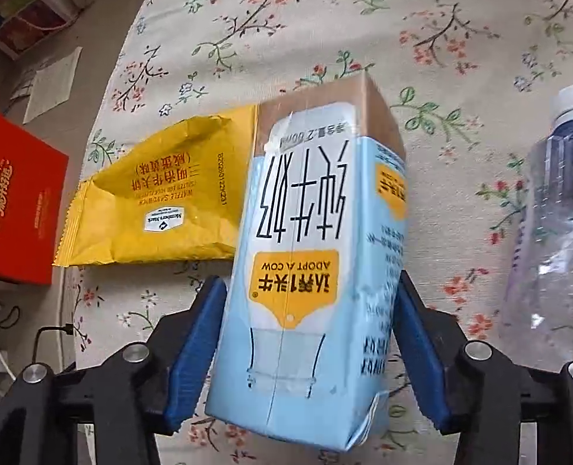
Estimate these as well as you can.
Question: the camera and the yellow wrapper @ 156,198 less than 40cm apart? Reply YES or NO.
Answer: YES

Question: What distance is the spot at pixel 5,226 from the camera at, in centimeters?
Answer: 46.1cm

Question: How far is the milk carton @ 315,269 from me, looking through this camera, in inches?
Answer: 3.9in

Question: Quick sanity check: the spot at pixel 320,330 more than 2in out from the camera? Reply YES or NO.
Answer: YES

